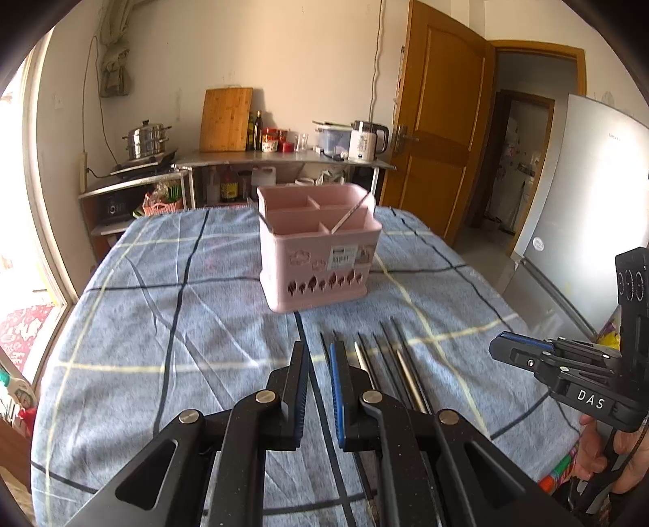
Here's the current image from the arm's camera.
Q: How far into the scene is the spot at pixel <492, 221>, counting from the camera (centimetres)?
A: 288.8 centimetres
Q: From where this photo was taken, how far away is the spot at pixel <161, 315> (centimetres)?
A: 28.7 centimetres
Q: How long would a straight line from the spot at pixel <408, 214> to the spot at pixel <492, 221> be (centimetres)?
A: 320.6 centimetres
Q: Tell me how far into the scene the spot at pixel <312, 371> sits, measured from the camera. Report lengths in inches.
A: 10.2 inches
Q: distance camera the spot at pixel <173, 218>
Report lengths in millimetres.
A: 519 millimetres
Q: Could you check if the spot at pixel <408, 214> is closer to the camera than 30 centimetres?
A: No
